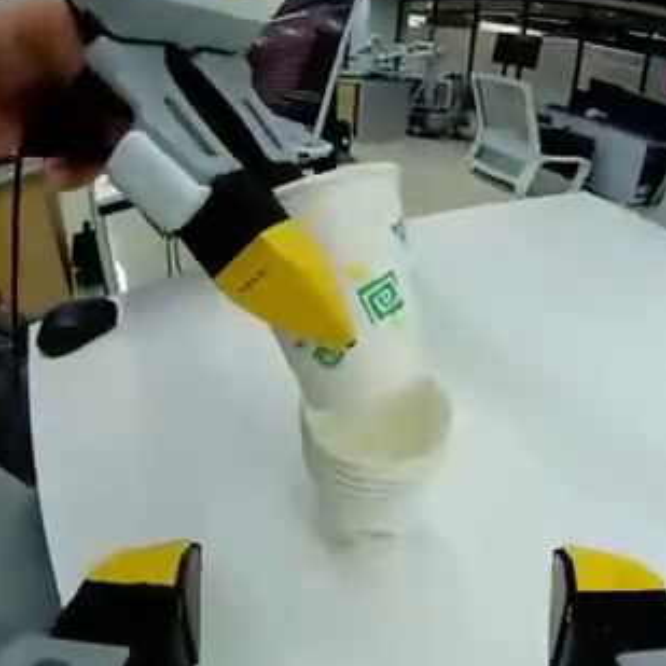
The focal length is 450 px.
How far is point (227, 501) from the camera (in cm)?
28.3
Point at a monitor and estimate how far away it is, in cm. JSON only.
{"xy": [296, 57], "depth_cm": 49.7}
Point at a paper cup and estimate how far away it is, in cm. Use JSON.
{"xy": [373, 455], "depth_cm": 19.2}
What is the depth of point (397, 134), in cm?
475.8
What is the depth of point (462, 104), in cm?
488.0
